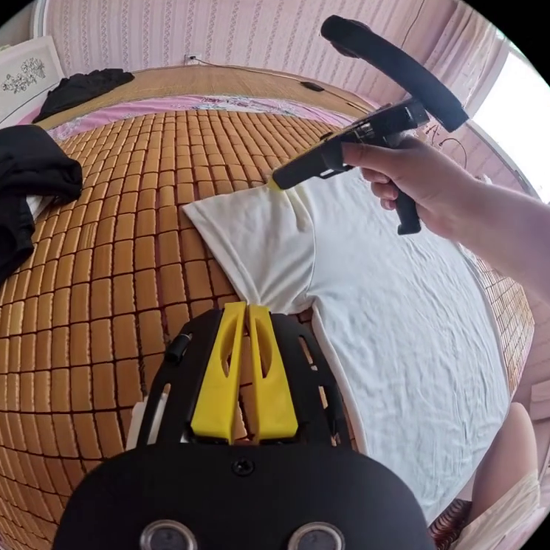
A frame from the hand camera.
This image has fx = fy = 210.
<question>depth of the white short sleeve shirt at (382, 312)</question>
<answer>8.7 inches</answer>
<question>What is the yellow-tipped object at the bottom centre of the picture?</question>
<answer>It is a black gripper with two yellow jaws.</answer>
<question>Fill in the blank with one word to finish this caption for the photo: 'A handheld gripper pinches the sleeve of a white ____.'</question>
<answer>Shirt</answer>
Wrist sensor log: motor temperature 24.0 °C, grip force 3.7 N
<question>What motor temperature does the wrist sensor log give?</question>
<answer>The motor temperature is 24.0 °C.</answer>
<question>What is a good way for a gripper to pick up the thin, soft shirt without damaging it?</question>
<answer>Pinch the fabric gently</answer>
